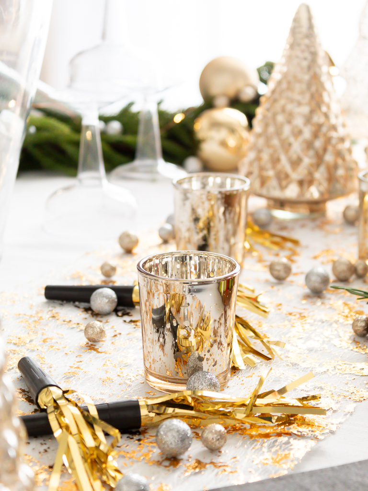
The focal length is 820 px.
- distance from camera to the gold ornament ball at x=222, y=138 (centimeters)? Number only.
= 90.0
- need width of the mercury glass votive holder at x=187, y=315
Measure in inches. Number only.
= 2.0
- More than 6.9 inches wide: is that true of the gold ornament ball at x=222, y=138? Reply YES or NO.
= NO
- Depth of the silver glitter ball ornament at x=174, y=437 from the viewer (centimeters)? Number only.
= 39.0
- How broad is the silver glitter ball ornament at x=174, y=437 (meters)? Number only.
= 0.018
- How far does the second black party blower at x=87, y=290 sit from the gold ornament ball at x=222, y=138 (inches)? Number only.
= 15.6
